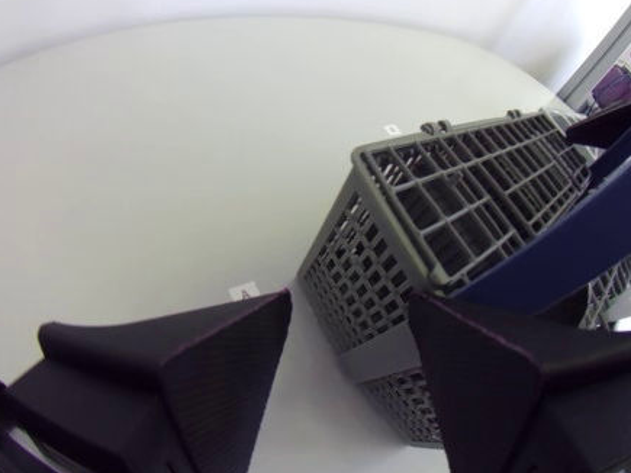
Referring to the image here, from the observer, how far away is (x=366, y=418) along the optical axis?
0.18 metres

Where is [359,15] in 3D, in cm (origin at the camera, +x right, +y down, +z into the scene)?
(6.8, -39.0, 48.3)

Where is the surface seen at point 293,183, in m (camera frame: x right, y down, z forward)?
(-0.018, -0.042, 0.259)

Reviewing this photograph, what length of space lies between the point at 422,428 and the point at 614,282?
0.477 feet

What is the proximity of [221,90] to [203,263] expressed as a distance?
7.14 inches

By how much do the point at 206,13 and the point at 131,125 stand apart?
0.815 ft

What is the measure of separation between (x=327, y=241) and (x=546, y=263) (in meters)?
0.10

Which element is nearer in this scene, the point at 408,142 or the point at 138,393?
the point at 138,393

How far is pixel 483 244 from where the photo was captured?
0.11m

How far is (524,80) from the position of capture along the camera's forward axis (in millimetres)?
617

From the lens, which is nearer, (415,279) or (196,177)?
(415,279)

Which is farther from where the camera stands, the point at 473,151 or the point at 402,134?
the point at 402,134

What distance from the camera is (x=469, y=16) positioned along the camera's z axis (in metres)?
0.57

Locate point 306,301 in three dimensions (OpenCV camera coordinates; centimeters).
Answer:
(-0.6, 4.2, 21.3)

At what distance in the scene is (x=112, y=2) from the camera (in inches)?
10.85

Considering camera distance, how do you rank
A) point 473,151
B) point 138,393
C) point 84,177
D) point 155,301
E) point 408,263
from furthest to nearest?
point 84,177
point 155,301
point 473,151
point 408,263
point 138,393

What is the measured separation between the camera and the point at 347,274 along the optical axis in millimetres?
149

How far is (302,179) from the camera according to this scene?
10.39 inches

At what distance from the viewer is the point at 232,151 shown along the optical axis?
25.9 centimetres

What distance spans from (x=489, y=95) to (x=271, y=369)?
57.2 cm

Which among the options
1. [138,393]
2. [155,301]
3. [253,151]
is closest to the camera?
[138,393]

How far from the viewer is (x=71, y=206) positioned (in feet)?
0.64

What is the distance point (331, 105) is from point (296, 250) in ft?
0.58
